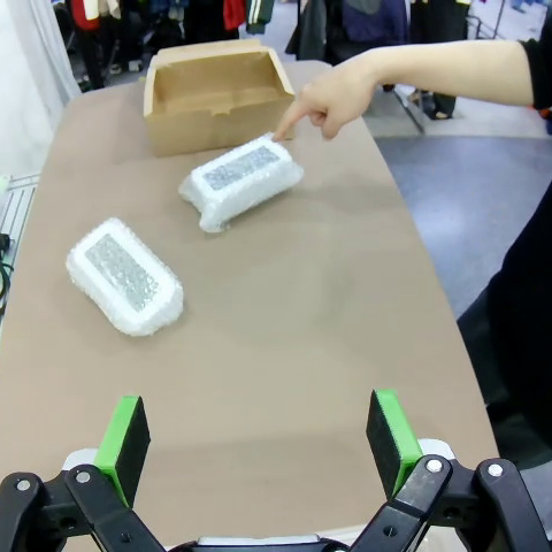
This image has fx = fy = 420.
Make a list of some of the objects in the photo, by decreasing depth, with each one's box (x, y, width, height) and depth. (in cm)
- brown cardboard box: [144, 39, 150, 117]; 77.7 cm
- bubble-wrapped package: [179, 135, 125, 97]; 56.8 cm
- bubble-wrapped package: [67, 218, 116, 118]; 46.5 cm

